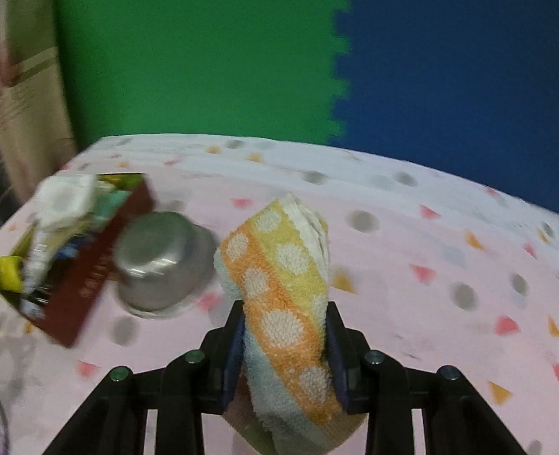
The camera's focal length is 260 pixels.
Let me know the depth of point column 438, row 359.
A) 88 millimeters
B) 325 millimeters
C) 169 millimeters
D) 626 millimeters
C
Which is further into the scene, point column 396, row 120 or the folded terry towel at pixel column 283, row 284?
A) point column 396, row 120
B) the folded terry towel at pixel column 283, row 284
A
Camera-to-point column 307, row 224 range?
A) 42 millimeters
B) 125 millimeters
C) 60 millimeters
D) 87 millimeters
B
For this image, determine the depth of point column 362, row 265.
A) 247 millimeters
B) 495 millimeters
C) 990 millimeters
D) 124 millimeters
A
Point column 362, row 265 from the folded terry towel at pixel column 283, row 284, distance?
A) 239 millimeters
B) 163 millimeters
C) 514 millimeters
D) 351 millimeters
B
